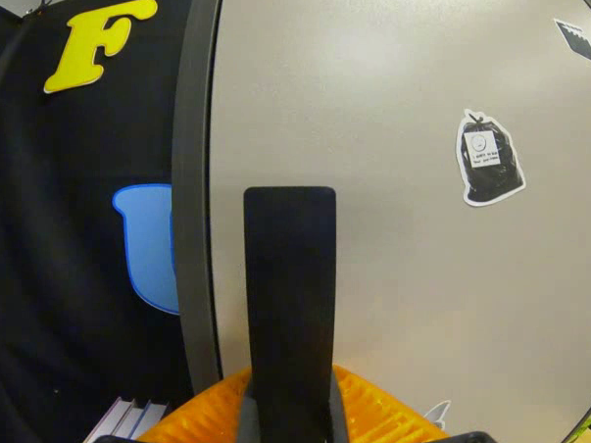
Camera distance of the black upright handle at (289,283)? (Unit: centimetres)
Approx. 9.9 cm.
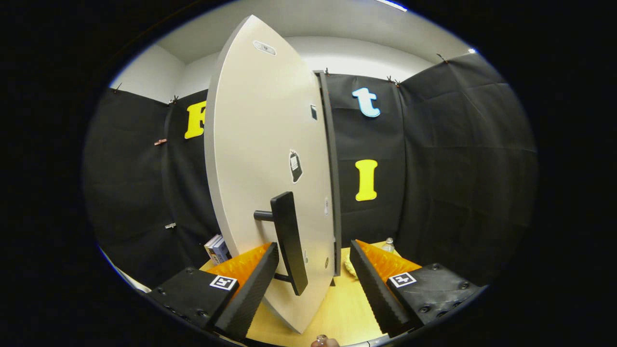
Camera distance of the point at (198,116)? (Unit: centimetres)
Approx. 79.7 cm.
